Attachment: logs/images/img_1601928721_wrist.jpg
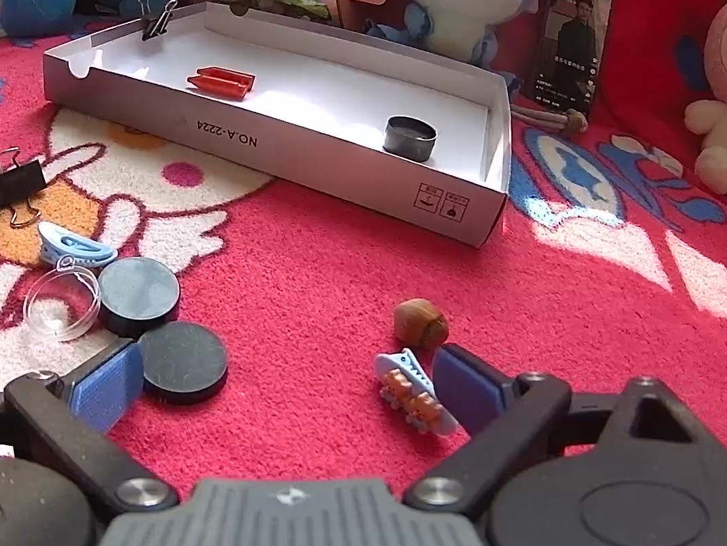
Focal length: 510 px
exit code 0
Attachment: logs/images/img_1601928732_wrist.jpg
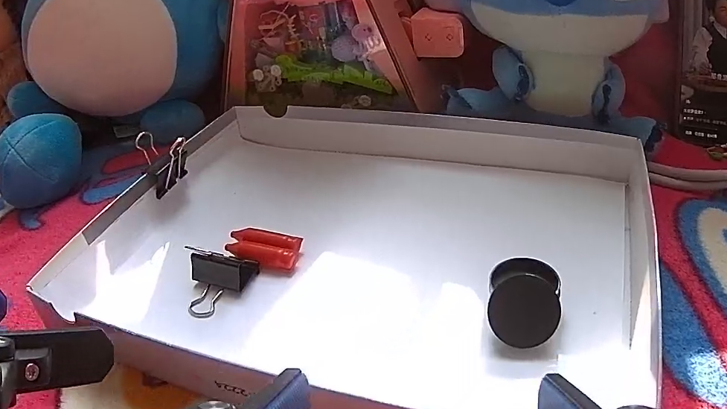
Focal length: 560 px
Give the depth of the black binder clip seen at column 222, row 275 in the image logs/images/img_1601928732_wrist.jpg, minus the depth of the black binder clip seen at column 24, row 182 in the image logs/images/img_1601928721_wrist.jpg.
5.3 cm

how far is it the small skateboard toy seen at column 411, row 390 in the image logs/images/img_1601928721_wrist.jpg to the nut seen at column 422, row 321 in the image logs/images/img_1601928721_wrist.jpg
3.4 cm

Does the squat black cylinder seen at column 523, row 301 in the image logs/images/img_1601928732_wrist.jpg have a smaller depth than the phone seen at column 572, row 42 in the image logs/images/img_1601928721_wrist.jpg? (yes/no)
yes

